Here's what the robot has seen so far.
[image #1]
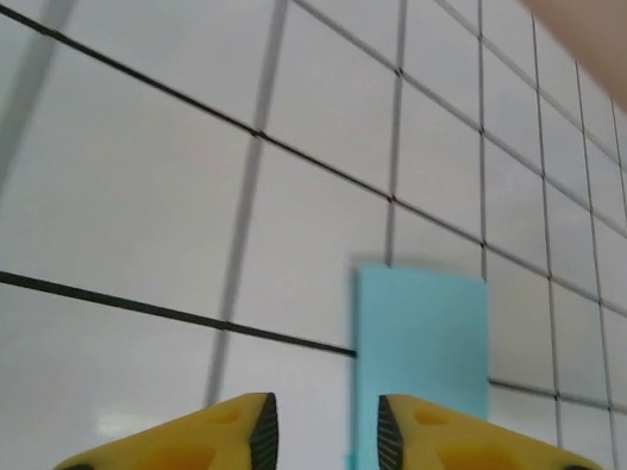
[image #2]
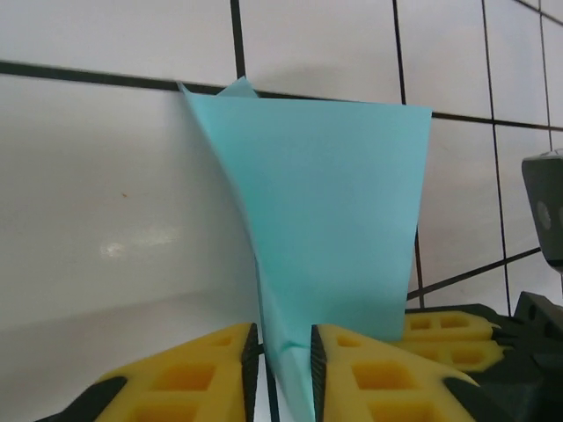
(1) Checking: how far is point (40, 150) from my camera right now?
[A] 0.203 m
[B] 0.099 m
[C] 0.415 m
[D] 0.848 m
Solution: B
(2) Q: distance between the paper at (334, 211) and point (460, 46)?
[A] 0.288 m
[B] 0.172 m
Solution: B
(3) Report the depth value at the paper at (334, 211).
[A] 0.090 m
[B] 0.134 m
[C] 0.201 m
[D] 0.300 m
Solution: B
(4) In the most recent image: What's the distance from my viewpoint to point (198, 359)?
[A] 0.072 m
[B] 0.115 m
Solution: A
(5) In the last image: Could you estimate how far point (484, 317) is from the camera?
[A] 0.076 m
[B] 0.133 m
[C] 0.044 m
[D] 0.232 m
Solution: B
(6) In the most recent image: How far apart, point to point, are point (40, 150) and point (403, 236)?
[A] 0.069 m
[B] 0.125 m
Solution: B
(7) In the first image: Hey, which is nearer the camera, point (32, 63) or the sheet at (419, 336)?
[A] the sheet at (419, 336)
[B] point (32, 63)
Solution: B
